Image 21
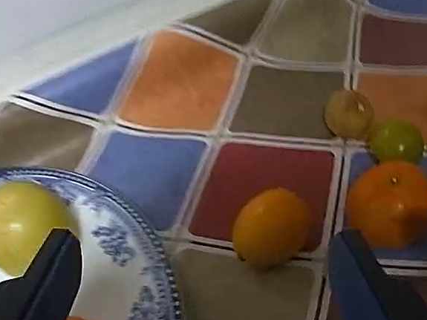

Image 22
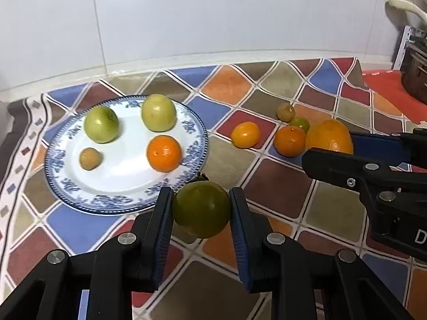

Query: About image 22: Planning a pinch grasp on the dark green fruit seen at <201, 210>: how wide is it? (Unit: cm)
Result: 2.7 cm
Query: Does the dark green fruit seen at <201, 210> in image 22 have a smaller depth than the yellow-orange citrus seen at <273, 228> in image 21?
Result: yes
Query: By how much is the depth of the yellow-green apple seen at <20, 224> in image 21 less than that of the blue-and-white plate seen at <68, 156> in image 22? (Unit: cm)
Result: 8.7 cm
